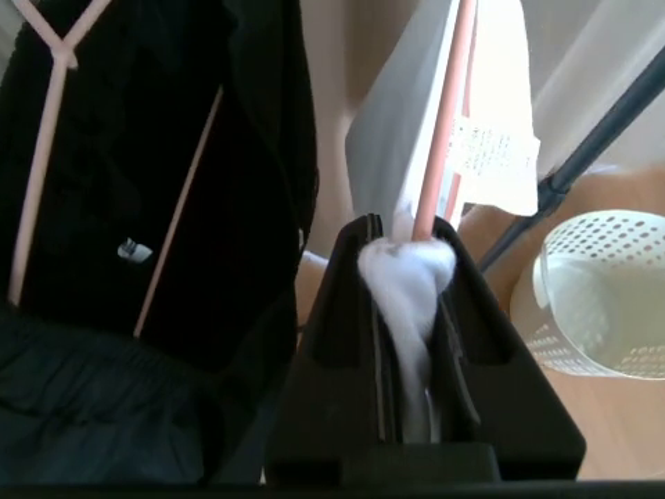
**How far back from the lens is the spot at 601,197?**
Approximately 129.8 centimeters.

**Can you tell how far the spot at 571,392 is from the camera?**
Approximately 112.7 centimeters.

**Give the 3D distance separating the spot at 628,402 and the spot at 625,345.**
Approximately 14.7 centimeters.

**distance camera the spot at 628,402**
Approximately 111.0 centimeters.

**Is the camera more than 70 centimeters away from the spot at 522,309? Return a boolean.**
True

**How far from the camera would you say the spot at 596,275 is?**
Approximately 122.4 centimeters.

